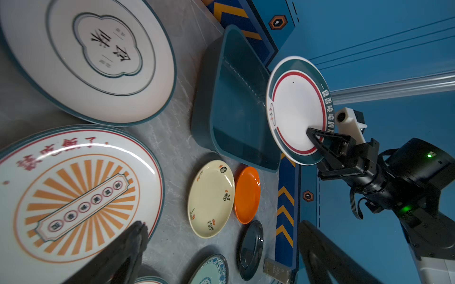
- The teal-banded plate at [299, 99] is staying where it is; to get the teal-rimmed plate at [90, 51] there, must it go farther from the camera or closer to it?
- farther
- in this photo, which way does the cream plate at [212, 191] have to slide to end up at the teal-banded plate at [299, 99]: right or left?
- right
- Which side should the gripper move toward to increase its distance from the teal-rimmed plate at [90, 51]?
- right
